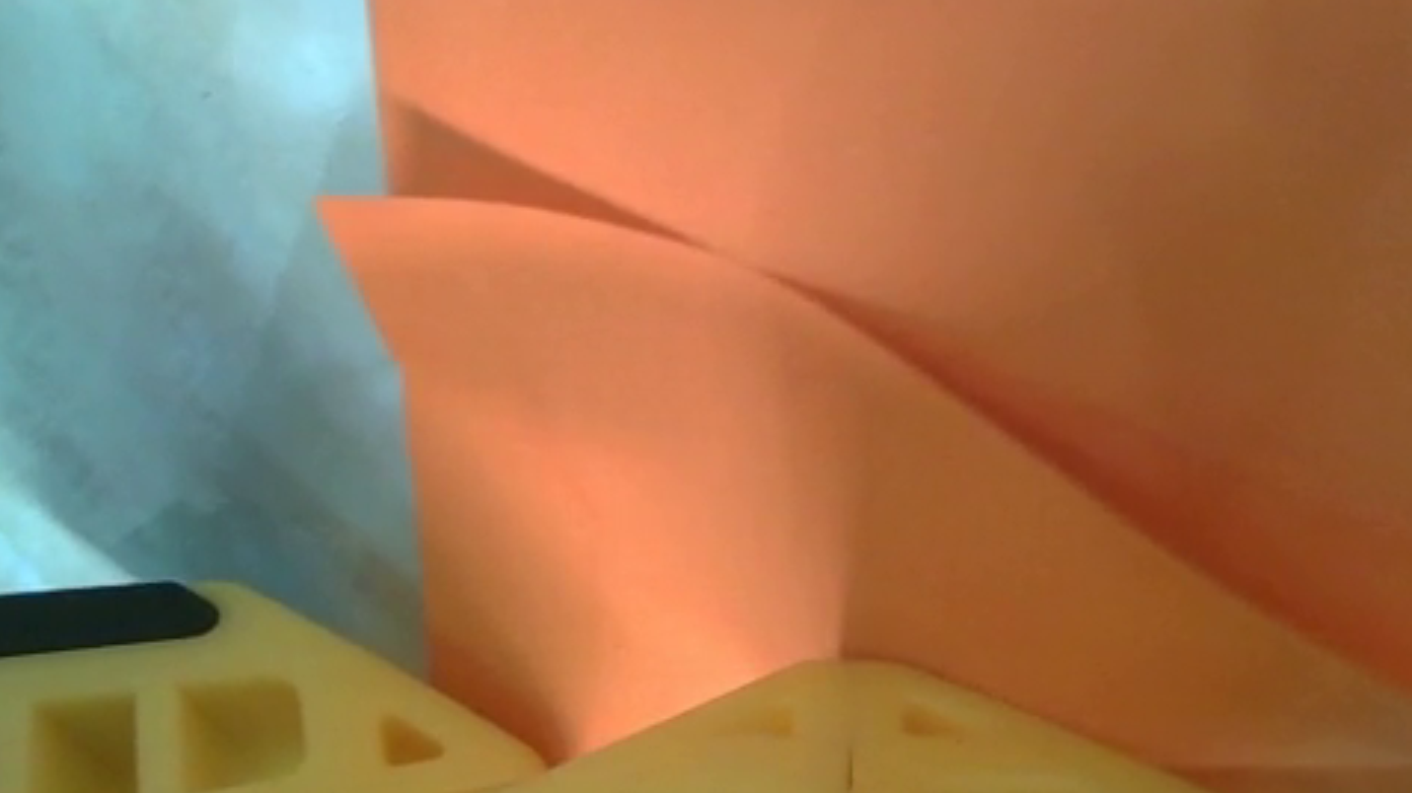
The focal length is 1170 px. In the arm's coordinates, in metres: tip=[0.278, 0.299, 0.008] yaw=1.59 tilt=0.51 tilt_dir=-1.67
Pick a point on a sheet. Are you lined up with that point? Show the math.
Sheet: pixel (1147, 1)
Going straight down, the gripper lands at: (863, 712)
Gap right in the picture ≈ 0.018 m
Gap up in the picture ≈ 0.058 m
Picture right, in the arm's axes = (cos(yaw), sin(yaw)) = (cos(1.59), sin(1.59)) = (-0.019, 1.000)
Picture up, in the arm's axes = (-sin(yaw), cos(yaw)) = (-1.000, -0.019)
Move = gap right × picture right + gap up × picture up = 0.018 × (-0.019, 1.000) + 0.058 × (-1.000, -0.019) = (-0.058, 0.017) m
New position = tip + move = (0.278, 0.299) + (-0.058, 0.017) = (0.220, 0.316) m
Length of the move = √((-0.058)² + 0.017²) = 0.060 m
Lined up (within 0.02 m)? 0.060 ≥ 0.02, so no
